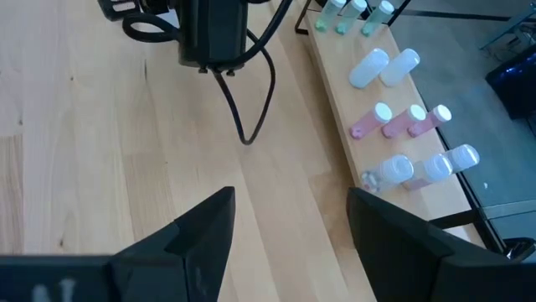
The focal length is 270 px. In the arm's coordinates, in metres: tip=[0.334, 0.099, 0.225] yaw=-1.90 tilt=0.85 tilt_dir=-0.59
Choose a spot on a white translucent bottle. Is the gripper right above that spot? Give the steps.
White translucent bottle: at (391, 173)
Going straight down, the gripper lands at: (219, 253)
Error right in the picture ≈ 0.189 m
Error up in the picture ≈ 0.089 m
Picture right, in the arm's axes = (cos(yaw), sin(yaw)) = (cos(-1.90), sin(-1.90)) = (-0.323, -0.946)
Picture up, in the arm's axes = (-sin(yaw), cos(yaw)) = (0.946, -0.323)
Move = error right · picture right + error up · picture up = 0.189 · (-0.323, -0.946) + 0.089 · (0.946, -0.323) = (0.023, -0.208) m
Goal = tip + move = (0.334, 0.099) + (0.023, -0.208) = (0.357, -0.109) m
Distance to move = √(0.023² + (-0.208)²) = 0.209 m
Lined up (within 0.02 m)? 0.209 ≥ 0.02, so no
